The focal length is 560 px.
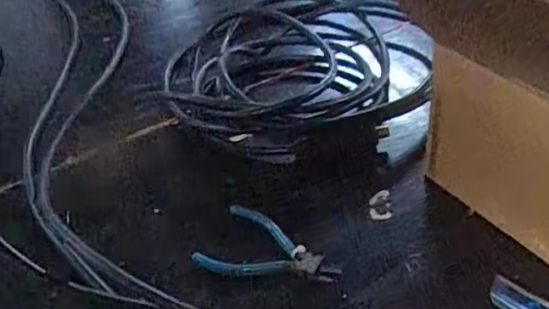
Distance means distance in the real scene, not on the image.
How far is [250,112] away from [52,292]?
23.4 centimetres

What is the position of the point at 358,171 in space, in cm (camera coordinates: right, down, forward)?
(8.7, 1.8, 57.1)

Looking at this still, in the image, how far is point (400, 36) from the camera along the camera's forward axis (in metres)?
0.74

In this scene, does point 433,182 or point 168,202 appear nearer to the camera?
point 433,182

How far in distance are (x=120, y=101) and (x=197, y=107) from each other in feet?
0.40

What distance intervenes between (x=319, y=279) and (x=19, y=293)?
24.3 cm

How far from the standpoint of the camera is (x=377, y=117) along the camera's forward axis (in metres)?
0.56

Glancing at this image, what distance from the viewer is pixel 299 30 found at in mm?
696

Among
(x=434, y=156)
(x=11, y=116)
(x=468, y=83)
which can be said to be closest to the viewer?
(x=468, y=83)

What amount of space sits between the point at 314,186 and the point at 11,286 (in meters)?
0.29

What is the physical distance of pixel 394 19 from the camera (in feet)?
2.47

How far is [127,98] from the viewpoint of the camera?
0.64 meters

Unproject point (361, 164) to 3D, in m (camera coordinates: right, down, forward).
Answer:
(0.090, 0.010, 0.569)

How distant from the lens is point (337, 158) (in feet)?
1.87

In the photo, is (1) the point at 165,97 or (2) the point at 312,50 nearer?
(1) the point at 165,97

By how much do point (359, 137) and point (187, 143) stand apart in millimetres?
185

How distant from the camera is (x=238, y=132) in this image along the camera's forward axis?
57.1 cm

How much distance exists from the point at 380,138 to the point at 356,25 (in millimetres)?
278

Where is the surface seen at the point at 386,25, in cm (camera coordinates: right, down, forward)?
(15.4, -17.6, 75.5)

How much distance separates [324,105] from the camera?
1.832 ft

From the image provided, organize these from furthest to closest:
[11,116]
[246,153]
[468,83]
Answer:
[11,116]
[246,153]
[468,83]

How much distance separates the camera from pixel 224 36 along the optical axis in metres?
0.69

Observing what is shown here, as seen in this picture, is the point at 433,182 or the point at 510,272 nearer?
the point at 510,272
